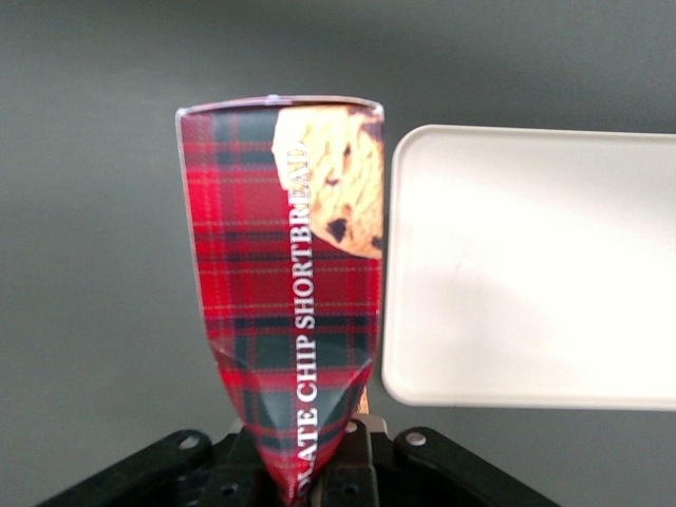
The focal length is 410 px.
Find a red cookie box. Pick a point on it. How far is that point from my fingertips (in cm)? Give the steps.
Where the fingertips would meet: at (310, 390), depth ≈ 16.3 cm
Red cookie box: at (285, 306), depth ≈ 7.9 cm
Ahead = object depth - fingertip depth = 7.9 - 16.3 = -8.4 cm
Right of the fingertips ≈ 0.2 cm
Down from the fingertips ≈ -4.3 cm
Total distance = √(ahead² + right² + down²) = √((-8.4)² + 0.2² + (-4.3)²) = 9.4 cm
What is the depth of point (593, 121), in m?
0.384
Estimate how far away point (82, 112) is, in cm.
39.3
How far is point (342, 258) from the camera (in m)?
0.078
